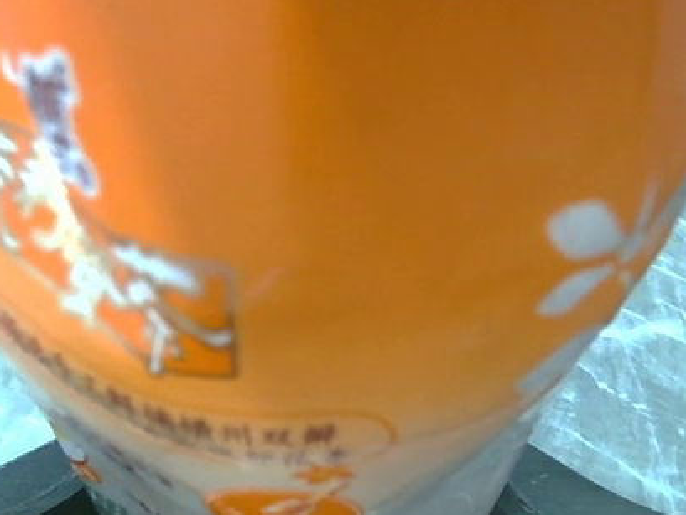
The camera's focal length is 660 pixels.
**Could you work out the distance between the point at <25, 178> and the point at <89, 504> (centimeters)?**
5.5 centimetres

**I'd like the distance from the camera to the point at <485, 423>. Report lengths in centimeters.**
5.6 centimetres

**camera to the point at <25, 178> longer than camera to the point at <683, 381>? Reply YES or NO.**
NO

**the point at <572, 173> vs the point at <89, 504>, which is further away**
the point at <89, 504>

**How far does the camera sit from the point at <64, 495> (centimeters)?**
7.7 centimetres

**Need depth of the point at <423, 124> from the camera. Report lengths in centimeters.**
4.1 centimetres

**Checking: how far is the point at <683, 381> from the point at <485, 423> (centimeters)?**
24.8 centimetres

